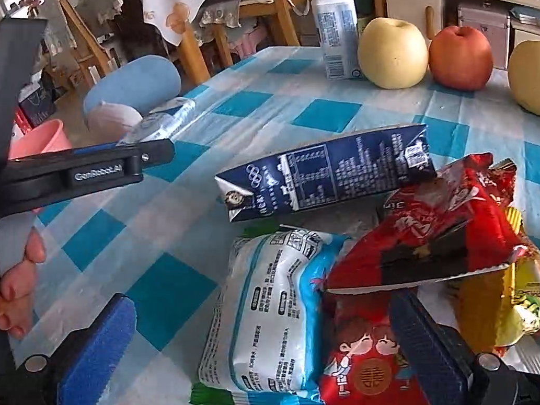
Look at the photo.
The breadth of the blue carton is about 37 millimetres.
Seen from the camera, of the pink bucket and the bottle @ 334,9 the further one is the pink bucket.
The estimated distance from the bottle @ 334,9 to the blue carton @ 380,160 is 217 millimetres.
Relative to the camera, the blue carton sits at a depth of 179 millimetres.
